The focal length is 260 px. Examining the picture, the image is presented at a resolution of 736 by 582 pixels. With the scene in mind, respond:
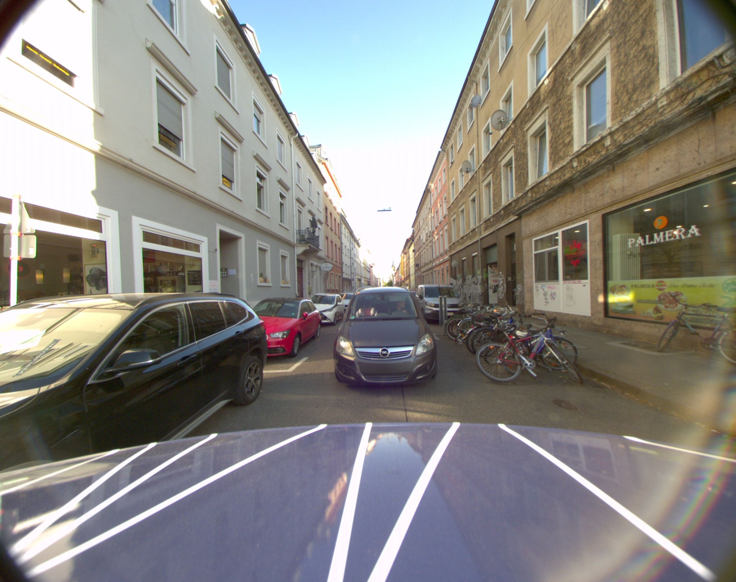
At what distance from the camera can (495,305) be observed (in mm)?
15850

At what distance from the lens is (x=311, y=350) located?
7779 millimetres

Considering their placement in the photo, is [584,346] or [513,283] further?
[513,283]

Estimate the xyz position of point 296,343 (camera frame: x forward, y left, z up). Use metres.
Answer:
(6.53, 1.85, -1.25)

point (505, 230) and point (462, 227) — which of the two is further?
point (462, 227)

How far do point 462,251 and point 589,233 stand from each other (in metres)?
13.3

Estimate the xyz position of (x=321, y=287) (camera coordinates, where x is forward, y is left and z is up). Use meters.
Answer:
(24.05, 4.46, 0.61)

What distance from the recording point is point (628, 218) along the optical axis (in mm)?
6520

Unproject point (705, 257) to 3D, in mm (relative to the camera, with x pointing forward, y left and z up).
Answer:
(8531, -11101, 1187)

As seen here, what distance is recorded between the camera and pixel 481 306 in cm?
1617

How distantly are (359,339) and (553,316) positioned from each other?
8224mm

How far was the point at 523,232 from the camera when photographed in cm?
1080

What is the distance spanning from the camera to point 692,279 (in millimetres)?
8927

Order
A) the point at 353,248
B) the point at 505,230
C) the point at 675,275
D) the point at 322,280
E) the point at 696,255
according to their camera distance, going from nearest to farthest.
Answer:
the point at 675,275
the point at 696,255
the point at 505,230
the point at 322,280
the point at 353,248

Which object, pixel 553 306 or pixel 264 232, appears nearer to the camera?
pixel 553 306

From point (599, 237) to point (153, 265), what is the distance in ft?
46.5

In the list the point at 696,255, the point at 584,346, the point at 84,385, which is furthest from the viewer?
the point at 696,255

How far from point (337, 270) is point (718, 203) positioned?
27665mm

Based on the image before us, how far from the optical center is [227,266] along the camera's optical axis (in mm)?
10781

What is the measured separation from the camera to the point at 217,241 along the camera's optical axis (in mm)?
9209

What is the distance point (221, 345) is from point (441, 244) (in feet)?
89.3

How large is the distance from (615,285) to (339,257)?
28.4m

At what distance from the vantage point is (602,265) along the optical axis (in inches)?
272
